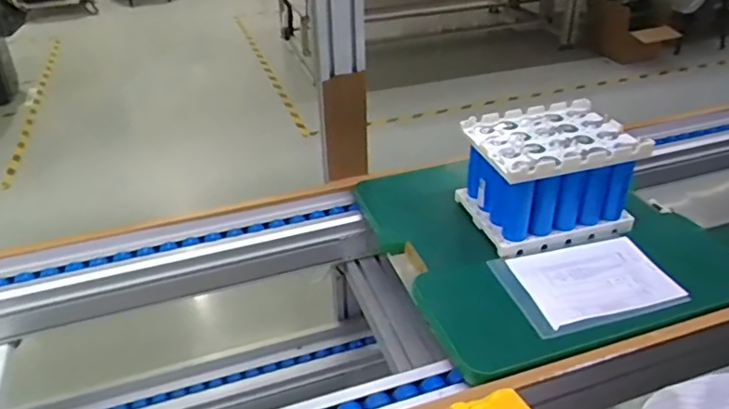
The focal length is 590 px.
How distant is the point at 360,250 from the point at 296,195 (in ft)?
0.553

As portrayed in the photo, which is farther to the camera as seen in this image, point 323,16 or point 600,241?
point 323,16

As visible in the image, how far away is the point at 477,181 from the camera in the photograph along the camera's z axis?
1032 millimetres

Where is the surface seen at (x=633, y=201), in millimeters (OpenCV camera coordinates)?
(459, -6, 999)

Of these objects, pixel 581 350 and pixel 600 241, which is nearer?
pixel 581 350

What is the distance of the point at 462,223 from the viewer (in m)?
1.024

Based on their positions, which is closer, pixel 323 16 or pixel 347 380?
pixel 323 16

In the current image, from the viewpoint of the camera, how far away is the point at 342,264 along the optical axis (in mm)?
1194

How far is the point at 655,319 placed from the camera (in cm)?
81.0

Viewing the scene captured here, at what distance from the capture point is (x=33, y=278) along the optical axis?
1.018 m

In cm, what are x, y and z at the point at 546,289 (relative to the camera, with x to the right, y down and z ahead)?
(26.9, 12.6, 86.5)

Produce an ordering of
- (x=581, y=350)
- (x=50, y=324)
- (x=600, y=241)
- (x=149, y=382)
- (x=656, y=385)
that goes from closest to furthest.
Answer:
(x=581, y=350) → (x=656, y=385) → (x=600, y=241) → (x=50, y=324) → (x=149, y=382)

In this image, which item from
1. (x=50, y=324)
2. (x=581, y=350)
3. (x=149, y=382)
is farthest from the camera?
(x=149, y=382)

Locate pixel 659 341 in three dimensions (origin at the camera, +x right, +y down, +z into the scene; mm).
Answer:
(396, 184, 786)

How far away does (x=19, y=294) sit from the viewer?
3.326 feet

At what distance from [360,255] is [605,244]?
0.457 metres

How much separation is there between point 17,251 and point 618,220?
1.041 metres

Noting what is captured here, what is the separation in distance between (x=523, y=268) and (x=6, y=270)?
0.877 metres

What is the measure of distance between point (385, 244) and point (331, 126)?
10.46 inches

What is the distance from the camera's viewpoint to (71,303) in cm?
104.4

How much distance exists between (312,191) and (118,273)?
38.9 cm

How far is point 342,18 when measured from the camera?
1.065m

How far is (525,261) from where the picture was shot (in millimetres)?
919
